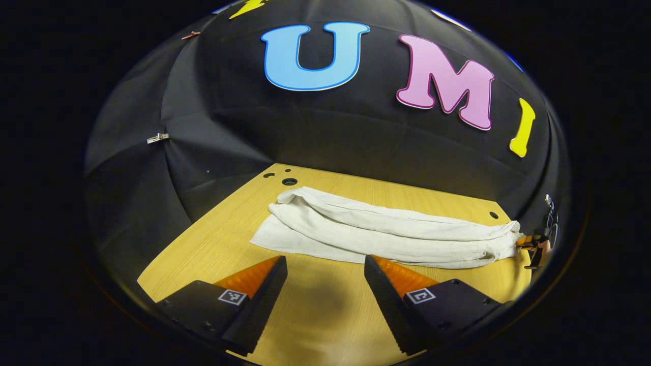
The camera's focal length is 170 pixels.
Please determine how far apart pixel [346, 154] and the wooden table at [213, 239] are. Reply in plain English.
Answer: About 0.505 m, straight-line.
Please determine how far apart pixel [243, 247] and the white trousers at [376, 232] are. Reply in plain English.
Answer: About 0.305 m, straight-line.
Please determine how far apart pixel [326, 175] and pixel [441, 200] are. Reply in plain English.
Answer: About 0.472 m, straight-line.
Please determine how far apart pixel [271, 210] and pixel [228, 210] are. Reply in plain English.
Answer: About 0.139 m, straight-line.
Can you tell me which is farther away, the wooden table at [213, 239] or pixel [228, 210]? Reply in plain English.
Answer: Pixel [228, 210] is the more distant one.
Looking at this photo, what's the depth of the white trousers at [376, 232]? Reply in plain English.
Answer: Around 0.359 m.
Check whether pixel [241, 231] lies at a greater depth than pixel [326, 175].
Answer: No
